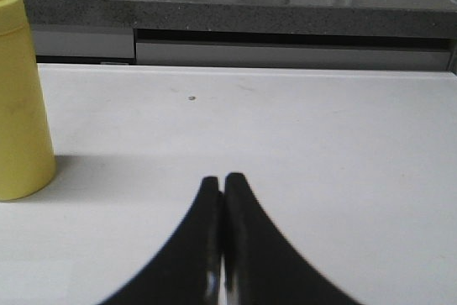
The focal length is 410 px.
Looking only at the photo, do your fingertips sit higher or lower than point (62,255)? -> higher
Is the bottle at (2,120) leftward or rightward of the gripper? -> left
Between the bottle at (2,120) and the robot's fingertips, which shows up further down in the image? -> the robot's fingertips
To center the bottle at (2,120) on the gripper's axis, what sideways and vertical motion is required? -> left by 16.8 centimetres, down by 5.7 centimetres
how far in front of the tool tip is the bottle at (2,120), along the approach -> 18.4 centimetres
